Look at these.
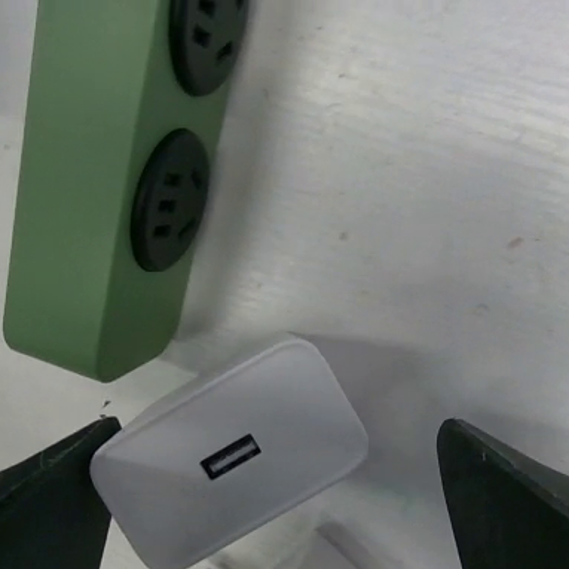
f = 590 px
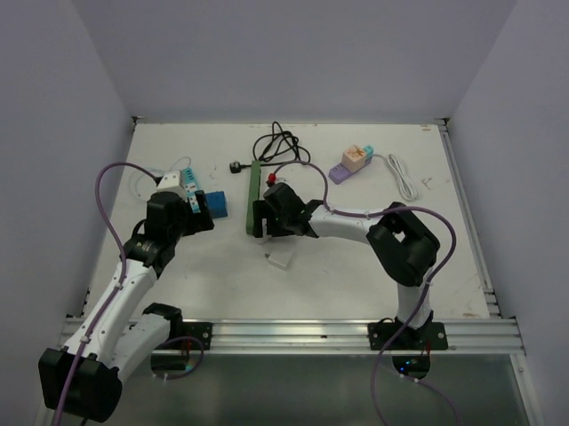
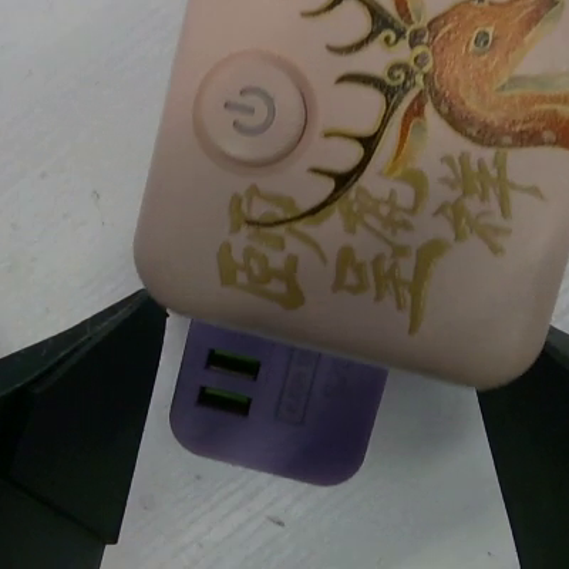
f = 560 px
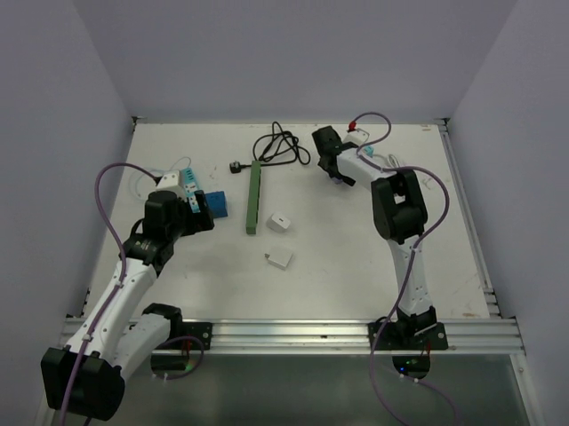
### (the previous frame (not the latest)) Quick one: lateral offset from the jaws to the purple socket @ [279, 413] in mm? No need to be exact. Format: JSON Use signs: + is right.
{"right_mm": -8}

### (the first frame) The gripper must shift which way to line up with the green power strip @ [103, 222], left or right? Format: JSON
{"value": "left"}

